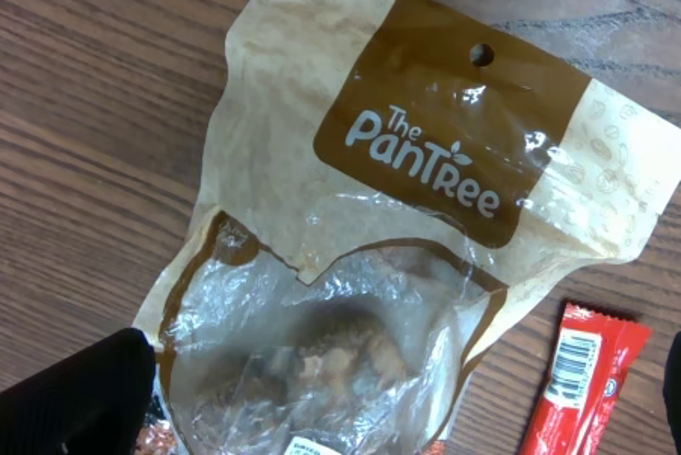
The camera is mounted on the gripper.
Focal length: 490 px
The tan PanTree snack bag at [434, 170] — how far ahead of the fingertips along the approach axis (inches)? 2.7 inches
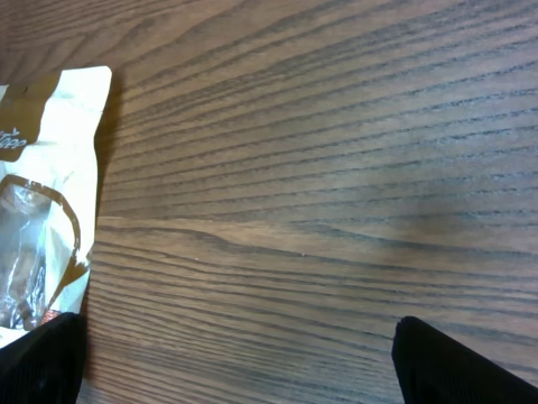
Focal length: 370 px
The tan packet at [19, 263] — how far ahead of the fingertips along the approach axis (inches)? 4.4 inches
